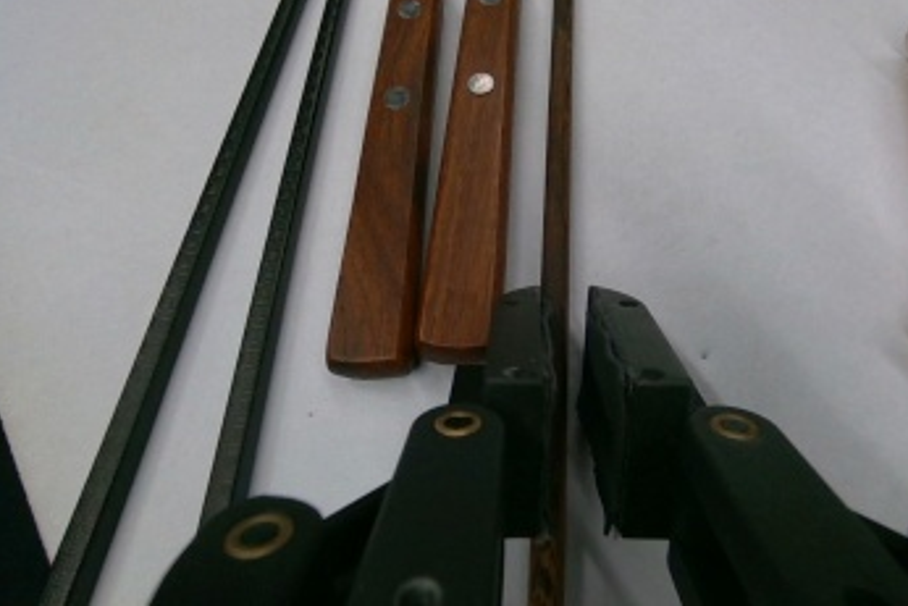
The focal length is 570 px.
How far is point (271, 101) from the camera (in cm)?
13.9
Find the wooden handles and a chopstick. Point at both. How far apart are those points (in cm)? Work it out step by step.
Wooden handles: pixel (468, 174), depth: about 11.7 cm
Chopstick: pixel (557, 135), depth: about 13.1 cm
Difference across the image: about 2.3 cm
Depth difference = 13.1 - 11.7 = 1.4 cm
Straight-line distance = sqrt(difference across the image^2 + depth difference^2) = sqrt(2.3^2 + 1.4^2) = 2.7 cm
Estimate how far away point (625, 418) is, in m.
0.069
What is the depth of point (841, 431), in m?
0.103
